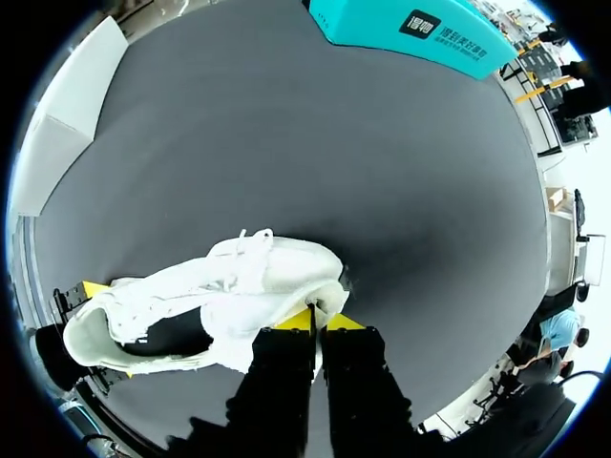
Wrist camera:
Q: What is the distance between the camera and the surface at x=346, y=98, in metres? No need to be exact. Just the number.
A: 0.19
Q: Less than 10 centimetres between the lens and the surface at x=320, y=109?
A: No.
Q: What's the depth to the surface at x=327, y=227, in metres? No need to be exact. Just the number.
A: 0.19
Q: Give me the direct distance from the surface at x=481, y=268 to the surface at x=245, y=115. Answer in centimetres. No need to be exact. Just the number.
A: 38
